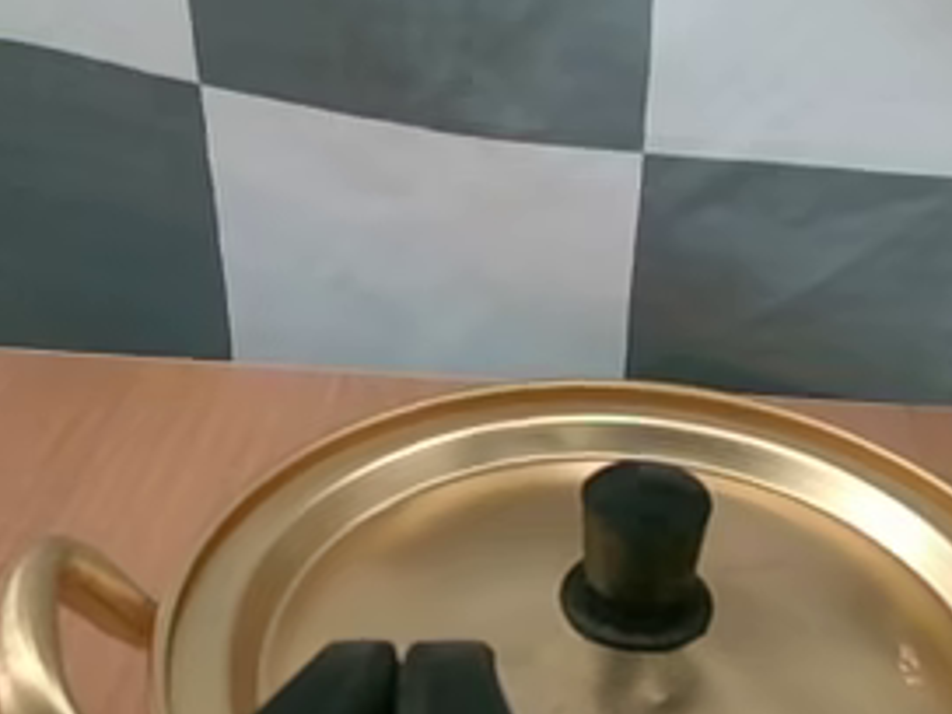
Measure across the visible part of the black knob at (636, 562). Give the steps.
Real span ≈ 3.3 cm
Endpoints: (634, 649), (639, 464)
Apparent span = √((639 − 634)² + (649 − 464)²) = 185 px
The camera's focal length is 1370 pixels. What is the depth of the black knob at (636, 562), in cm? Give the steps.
Depth = focal length × real span ÷ apparent span = 1370 × 3.3 ÷ 185 = 24.4 cm
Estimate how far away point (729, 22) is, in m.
0.443
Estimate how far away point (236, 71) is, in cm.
46.3
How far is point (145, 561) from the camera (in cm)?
37.1
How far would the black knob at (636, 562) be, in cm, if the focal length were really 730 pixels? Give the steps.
Depth = focal length × real span ÷ apparent span = 730 × 3.3 ÷ 185 = 13.0 cm
